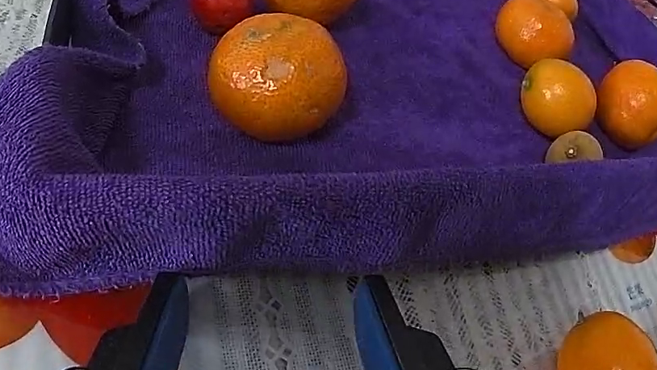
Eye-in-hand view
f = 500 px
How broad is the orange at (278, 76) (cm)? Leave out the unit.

4.1

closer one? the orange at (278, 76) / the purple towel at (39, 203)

purple towel

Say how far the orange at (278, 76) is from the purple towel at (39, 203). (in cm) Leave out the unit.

7.5

